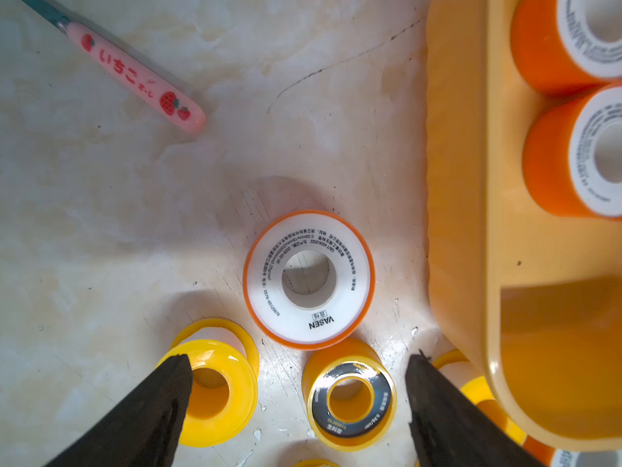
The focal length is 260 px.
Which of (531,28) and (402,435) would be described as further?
(402,435)

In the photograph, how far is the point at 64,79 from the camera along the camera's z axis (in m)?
0.130

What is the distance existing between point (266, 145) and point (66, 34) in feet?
0.378

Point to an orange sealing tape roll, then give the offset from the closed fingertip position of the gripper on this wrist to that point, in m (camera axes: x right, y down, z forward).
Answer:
(308, 279), offset (0.005, -0.021, 0.067)

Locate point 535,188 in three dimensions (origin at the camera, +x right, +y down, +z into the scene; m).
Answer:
(0.135, -0.026, 0.169)

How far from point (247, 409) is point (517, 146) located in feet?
0.703

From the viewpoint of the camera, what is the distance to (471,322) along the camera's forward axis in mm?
122

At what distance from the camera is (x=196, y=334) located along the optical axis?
143 millimetres

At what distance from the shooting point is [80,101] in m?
0.133

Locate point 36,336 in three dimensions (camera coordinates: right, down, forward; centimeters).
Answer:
(-16.2, 5.7, 14.2)

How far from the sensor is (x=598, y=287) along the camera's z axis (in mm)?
186

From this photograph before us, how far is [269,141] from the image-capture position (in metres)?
0.150

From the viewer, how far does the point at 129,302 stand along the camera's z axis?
148 mm

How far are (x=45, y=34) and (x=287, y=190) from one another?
152 millimetres

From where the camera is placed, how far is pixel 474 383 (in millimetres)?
160

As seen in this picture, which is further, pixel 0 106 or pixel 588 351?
pixel 588 351

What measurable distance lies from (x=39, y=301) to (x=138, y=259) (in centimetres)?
6.1

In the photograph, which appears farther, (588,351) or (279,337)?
(588,351)
